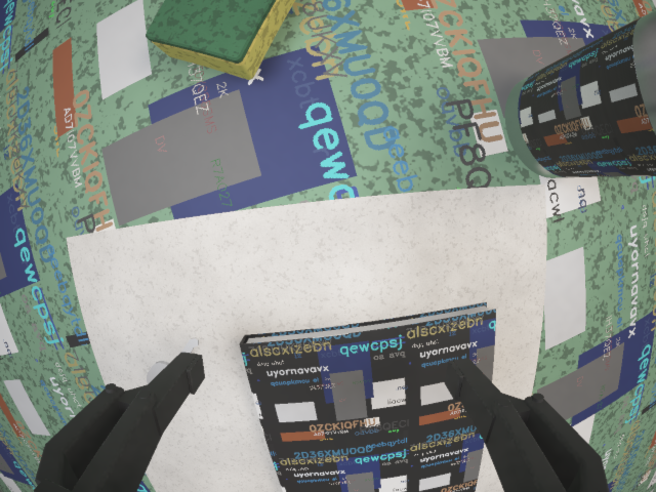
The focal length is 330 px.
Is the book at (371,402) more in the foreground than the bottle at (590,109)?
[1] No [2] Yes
1
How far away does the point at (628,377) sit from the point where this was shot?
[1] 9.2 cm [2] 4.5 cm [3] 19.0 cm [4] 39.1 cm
3
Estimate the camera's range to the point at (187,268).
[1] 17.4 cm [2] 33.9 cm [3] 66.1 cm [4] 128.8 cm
1
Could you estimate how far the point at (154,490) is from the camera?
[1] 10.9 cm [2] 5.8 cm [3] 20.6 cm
3
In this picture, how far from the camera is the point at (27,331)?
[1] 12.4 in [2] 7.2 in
2
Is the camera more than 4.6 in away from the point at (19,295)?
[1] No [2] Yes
2
